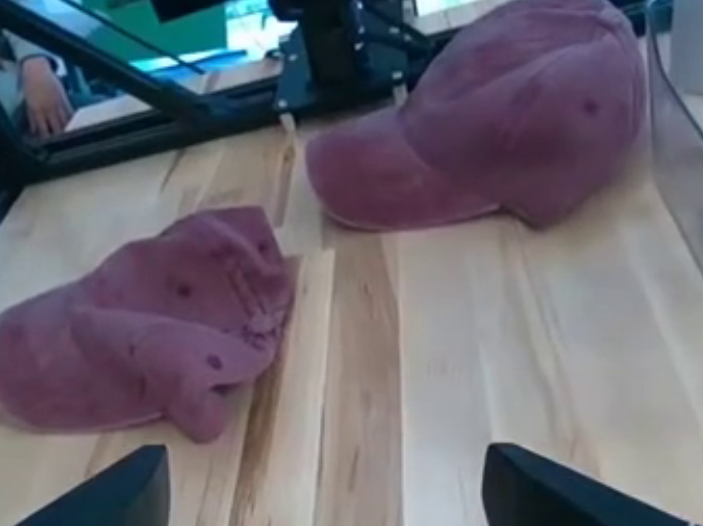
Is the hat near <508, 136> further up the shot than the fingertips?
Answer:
yes
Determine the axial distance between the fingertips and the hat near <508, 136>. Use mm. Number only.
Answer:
356
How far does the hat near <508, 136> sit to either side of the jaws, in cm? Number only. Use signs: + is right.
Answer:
13.8
